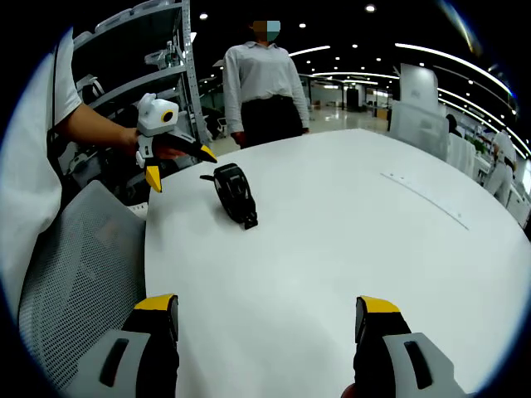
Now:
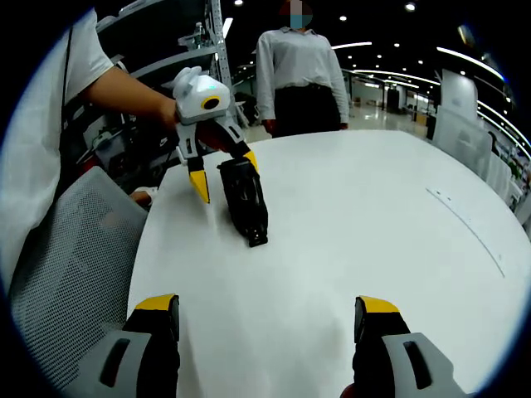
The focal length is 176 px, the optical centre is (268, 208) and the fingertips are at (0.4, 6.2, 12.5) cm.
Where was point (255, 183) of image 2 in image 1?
[244, 181]
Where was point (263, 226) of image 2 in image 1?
[253, 213]
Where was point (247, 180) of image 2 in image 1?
[238, 179]
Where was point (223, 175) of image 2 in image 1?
[218, 178]
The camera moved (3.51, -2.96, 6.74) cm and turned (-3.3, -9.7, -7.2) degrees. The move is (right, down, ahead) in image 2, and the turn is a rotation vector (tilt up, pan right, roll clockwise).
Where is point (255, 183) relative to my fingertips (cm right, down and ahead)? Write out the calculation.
Same point in image 1: (244, 181)
Lens distortion: small
With the camera's turn undone = (244, 181) rotated by (3.3, 9.7, 7.2) degrees = (278, 170)
Parallax in x = 278 - 255 = 23 px
Pixels from centre = 278 - 268 = 10 px
Depth = (focal length × move right - pixels from centre × move ahead) / parallax = (176 × 3.51 - 10 × 6.74) / 23 = (617.76 - 67.4) / 23 = 550.36 / 23 = 23.9 cm
Right of the camera ≈ -1.9 cm
Down from the camera ≈ -3.5 cm
Offset = (right, down, depth) - fingertips = (-1.9, -3.5, 23.9) - (0.4, 6.2, 12.5) = (-2.3, -9.7, 11.4) cm
If I closed now, would that point be between the fingertips? no
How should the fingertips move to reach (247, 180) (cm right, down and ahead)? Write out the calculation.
Same point in image 1: (238, 179)
Lens distortion: small
With the camera's turn undone = (238, 179) rotated by (3.3, 9.7, 7.2) degrees = (272, 167)
Parallax in x = 272 - 247 = 25 px
Pixels from centre = 272 - 268 = 4 px
Depth = (focal length × move right - pixels from centre × move ahead) / parallax = (176 × 3.51 - 4 × 6.74) / 25 = (617.76 - 26.96) / 25 = 590.8 / 25 = 23.6 cm
Right of the camera = (x - centre x) × depth / focal length = (247 - 268) × 23.6 / 176 = -2.8 cm
Down from the camera = (y - centre y) × depth / focal length = (180 - 208) × 23.6 / 176 = -3.8 cm
Offset = (right, down, depth) - fingertips = (-2.8, -3.8, 23.6) - (0.4, 6.2, 12.5) = (-3.2, -10.0, 11.1) cm
If I closed now, would that point be between the fingertips? no
